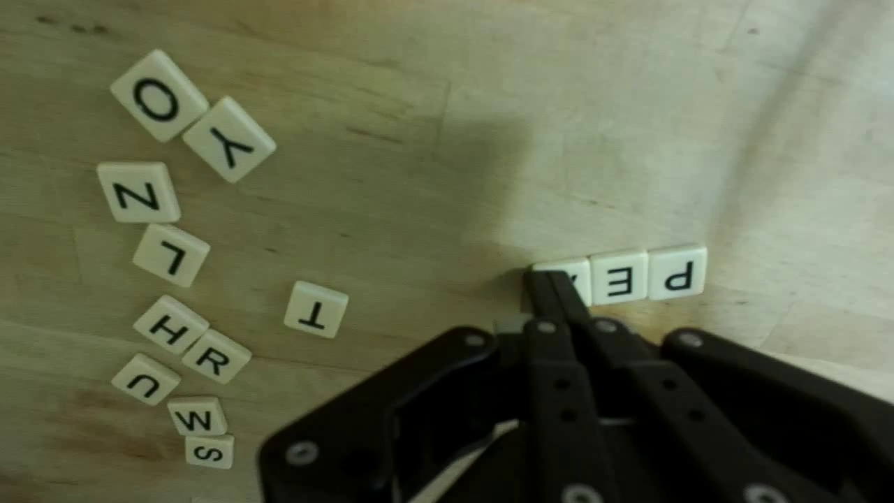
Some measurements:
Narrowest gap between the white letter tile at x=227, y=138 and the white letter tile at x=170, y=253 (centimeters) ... 2.6cm
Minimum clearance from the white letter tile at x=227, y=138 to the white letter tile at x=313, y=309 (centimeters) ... 4.0cm
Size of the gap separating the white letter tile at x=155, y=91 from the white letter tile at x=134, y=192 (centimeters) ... 0.8cm
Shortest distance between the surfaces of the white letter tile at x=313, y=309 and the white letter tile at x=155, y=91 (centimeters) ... 5.7cm
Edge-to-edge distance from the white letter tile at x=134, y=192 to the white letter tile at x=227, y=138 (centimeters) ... 1.2cm
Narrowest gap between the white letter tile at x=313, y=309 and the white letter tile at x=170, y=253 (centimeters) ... 2.8cm
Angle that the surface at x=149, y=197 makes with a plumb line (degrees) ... 89 degrees
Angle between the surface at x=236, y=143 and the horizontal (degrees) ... 2 degrees
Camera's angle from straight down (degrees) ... 32 degrees
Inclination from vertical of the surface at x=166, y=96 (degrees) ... 88 degrees
